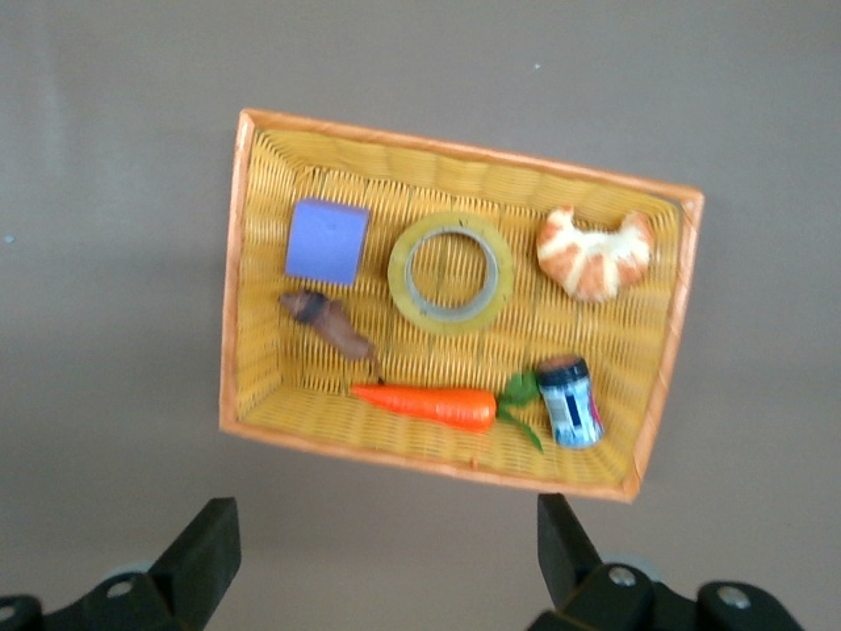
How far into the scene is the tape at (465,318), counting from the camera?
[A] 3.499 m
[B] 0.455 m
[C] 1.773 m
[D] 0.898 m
[B]

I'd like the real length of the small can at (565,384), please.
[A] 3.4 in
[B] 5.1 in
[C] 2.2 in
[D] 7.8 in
[A]

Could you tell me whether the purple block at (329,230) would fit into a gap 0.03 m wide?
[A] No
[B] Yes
[A]

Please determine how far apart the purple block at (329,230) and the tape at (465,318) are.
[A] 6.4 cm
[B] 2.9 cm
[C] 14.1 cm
[C]

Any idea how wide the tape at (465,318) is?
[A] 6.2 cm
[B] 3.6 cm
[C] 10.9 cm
[C]

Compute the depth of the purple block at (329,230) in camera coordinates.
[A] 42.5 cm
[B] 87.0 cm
[A]

